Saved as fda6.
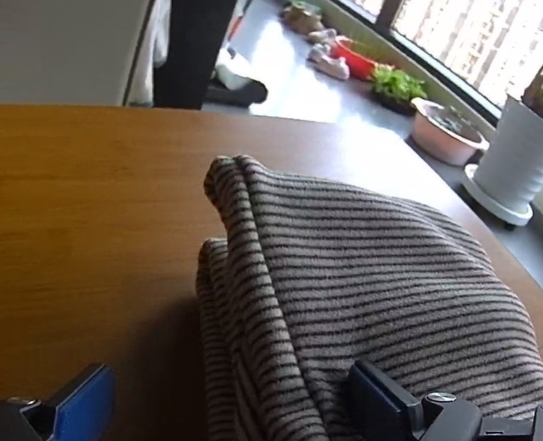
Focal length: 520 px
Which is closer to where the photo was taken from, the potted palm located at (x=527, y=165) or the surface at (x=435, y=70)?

The potted palm located at (x=527, y=165).

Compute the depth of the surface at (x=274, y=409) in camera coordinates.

About 0.13m.

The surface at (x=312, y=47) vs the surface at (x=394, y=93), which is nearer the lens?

The surface at (x=394, y=93).

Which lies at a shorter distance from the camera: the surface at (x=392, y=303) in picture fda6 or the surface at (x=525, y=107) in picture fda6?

The surface at (x=392, y=303) in picture fda6.

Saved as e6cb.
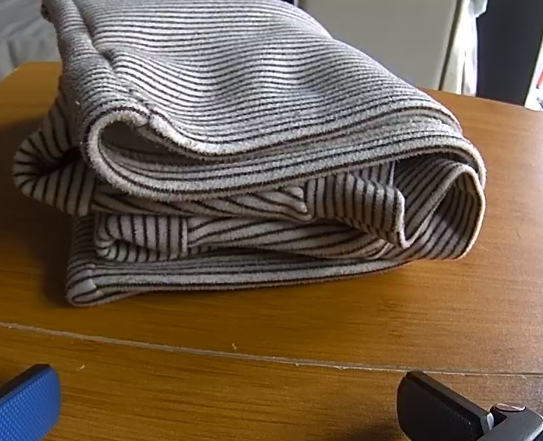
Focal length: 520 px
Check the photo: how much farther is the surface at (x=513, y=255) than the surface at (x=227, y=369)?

About 0.06m.

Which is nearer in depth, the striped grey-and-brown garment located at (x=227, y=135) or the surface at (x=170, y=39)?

The striped grey-and-brown garment located at (x=227, y=135).

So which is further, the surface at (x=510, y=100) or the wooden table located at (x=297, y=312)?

The surface at (x=510, y=100).

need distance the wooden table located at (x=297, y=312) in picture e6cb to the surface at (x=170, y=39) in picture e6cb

About 0.12m.

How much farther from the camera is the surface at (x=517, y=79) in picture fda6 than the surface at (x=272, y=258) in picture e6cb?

2.05m.

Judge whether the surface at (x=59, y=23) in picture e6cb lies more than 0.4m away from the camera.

No.

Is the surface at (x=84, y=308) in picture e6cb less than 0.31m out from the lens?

Yes.

